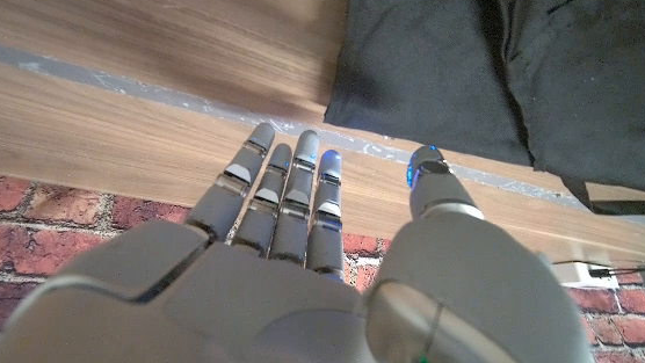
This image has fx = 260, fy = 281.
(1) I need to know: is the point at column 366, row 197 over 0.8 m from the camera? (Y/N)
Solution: N
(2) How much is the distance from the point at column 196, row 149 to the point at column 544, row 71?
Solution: The direct distance between the point at column 196, row 149 and the point at column 544, row 71 works out to 0.28 m.
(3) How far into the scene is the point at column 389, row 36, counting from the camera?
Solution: Looking through the camera, the point at column 389, row 36 is about 0.14 m away.
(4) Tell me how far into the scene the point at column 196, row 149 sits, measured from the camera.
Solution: In camera coordinates, the point at column 196, row 149 has a depth of 0.26 m.
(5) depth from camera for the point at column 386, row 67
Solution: The point at column 386, row 67 has a depth from the camera of 0.15 m.
